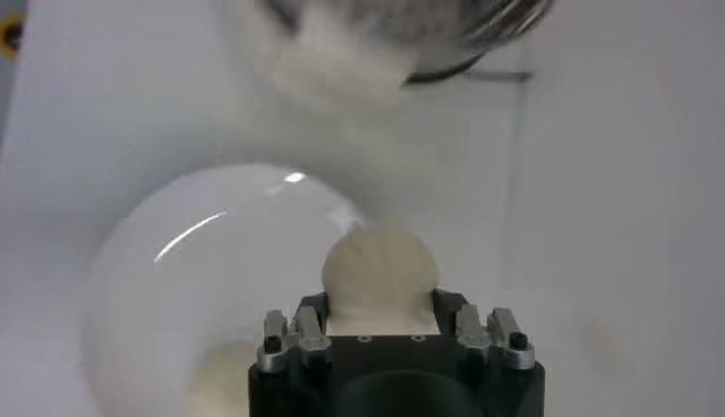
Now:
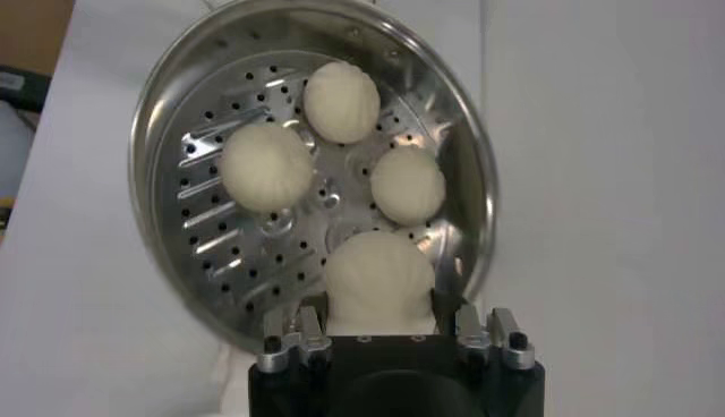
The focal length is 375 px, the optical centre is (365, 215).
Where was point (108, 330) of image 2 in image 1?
[150, 77]
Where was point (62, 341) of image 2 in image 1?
[106, 79]
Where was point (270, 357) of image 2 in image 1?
on the gripper
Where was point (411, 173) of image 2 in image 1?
out of view
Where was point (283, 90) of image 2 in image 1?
out of view
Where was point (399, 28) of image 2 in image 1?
out of view
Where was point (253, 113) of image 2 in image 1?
out of view
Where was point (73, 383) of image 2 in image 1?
[119, 122]
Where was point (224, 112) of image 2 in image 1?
out of view
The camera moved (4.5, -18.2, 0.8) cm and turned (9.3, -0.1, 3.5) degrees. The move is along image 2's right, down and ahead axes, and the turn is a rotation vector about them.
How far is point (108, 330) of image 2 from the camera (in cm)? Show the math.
Same point in image 1: (150, 77)
Lens distortion: small
Corrected for the turn = (150, 77) rotated by (-9.3, 0.1, -3.5) degrees = (154, 155)
Disparity in y = 155 - 330 = -175 px
Pixels from centre = 155 - 215 = -60 px
Depth = (focal length * move down - pixels from centre * move ahead) / disparity = (375 * (-18.2) - (-60) * 0.8) / (-175) = (-6825 - (-48)) / (-175) = -6777 / (-175) = 38.7 cm
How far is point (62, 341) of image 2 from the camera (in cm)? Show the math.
Same point in image 1: (106, 79)
Lens distortion: small
Corrected for the turn = (106, 79) rotated by (-9.3, 0.1, -3.5) degrees = (112, 160)
Disparity in y = 160 - 341 = -181 px
Pixels from centre = 160 - 215 = -55 px
Depth = (focal length * move down - pixels from centre * move ahead) / disparity = (375 * (-18.2) - (-55) * 0.8) / (-181) = (-6825 - (-44)) / (-181) = -6781 / (-181) = 37.5 cm
